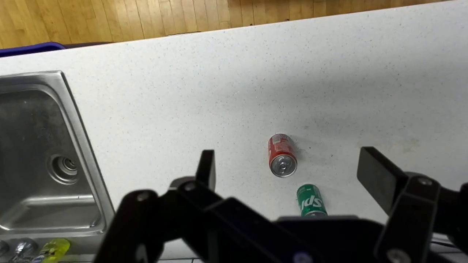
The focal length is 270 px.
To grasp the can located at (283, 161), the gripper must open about 5.1 cm.
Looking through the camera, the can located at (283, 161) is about 53.9 cm away.
